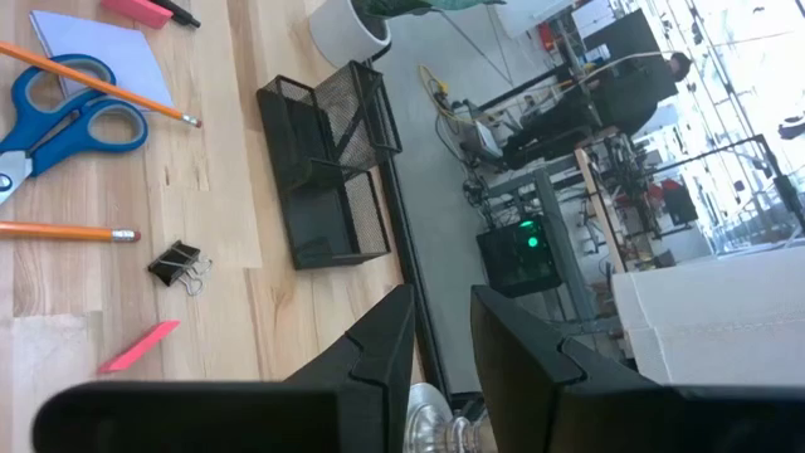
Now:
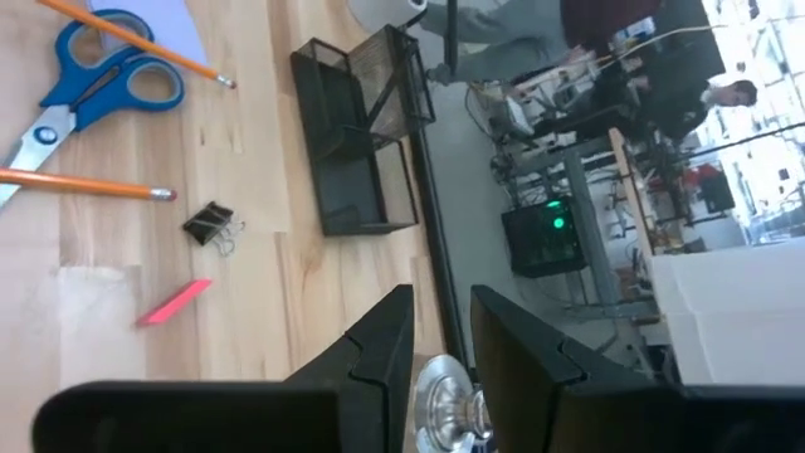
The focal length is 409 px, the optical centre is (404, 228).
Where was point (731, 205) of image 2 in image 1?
[694, 217]
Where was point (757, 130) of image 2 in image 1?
[711, 145]
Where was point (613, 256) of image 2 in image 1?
[587, 271]
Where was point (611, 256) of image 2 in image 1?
[586, 271]
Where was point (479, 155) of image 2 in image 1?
[452, 178]
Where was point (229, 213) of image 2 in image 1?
[196, 251]
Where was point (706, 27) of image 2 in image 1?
[656, 52]
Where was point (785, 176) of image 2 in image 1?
[740, 188]
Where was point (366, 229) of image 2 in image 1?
[338, 261]
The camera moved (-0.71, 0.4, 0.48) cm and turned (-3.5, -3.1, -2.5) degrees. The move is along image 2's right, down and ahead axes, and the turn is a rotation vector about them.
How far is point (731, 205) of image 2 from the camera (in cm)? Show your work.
Match in image 1: (694, 217)
Lens distortion: small
With the camera's turn undone = (694, 217) rotated by (3.5, 3.1, 2.5) degrees = (730, 205)
Parallax in x = 730 - 731 = -1 px, too small to triangulate
Depth ~ 292.2 cm
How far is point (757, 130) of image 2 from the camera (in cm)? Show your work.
Match in image 1: (711, 145)
Lens distortion: small
With the camera's turn undone = (711, 145) rotated by (3.5, 3.1, 2.5) degrees = (756, 129)
Parallax in x = 756 - 757 = -1 px, too small to triangulate
Depth ~ 293.0 cm
